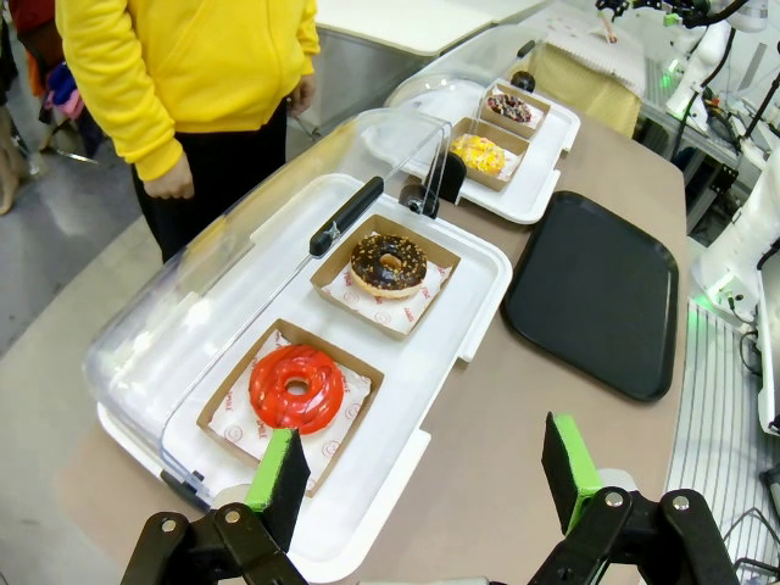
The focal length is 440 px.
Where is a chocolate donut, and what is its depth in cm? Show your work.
Position in the image: (388, 265)
Edge pixels: (351, 266), (425, 266)
Size in pixels = 425 − 351 = 74 px
True size ≈ 9.0 cm
Depth = focal length × true size / size in pixels = 440 × 9.0 / 74 = 53.5 cm
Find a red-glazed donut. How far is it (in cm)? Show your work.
Position in the image: (310, 411)
Edge pixels: (251, 377), (341, 399)
Size in pixels = √((341 − 251)² + (399 − 377)²) = 93 px
True size ≈ 8.9 cm
Depth = focal length × true size / size in pixels = 440 × 8.9 / 93 = 42.1 cm
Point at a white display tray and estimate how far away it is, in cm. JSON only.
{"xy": [343, 518], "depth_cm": 36.8}
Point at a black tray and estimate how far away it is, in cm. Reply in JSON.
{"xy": [591, 295], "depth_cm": 59.0}
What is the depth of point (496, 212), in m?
0.63
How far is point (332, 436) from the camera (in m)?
0.41
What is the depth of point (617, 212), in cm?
72.4
